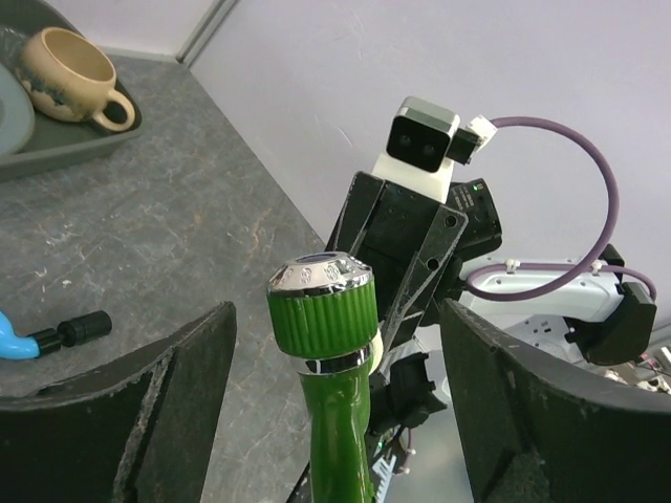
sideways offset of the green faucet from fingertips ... 0.4 centimetres left
